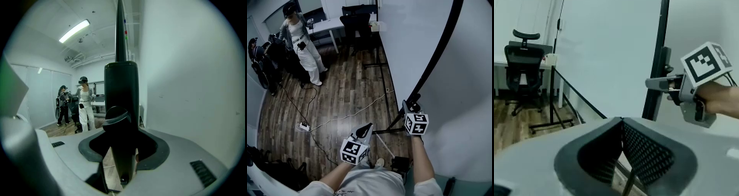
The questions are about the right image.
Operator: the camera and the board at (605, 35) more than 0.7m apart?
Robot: no
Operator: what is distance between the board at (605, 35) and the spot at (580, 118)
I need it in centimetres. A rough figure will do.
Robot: Just about 153cm.
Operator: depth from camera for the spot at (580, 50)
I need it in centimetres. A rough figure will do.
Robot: About 60cm.
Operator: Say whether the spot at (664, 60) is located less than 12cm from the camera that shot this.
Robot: no
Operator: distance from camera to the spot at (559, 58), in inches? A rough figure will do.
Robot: It's about 37in away.
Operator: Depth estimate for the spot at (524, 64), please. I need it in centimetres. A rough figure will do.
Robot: Roughly 132cm from the viewpoint.
